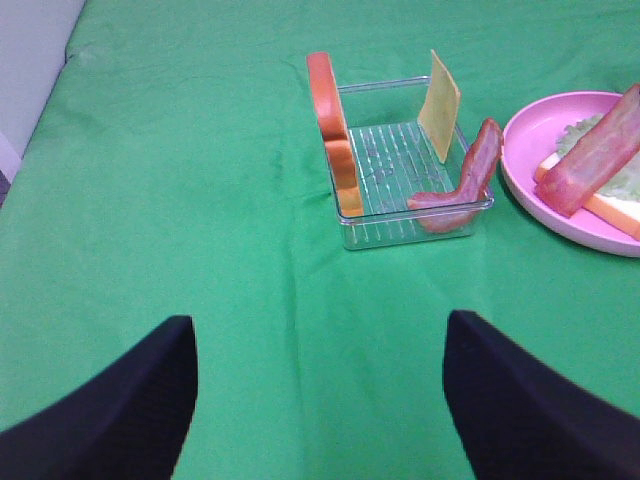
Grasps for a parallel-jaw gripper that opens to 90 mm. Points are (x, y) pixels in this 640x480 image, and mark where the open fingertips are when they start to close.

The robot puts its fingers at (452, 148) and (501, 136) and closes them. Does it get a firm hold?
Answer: Yes

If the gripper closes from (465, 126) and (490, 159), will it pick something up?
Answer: No

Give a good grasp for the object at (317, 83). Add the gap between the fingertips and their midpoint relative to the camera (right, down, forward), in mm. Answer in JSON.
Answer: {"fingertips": [[294, 98], [350, 101]], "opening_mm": 49, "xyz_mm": [4, -102, 428]}

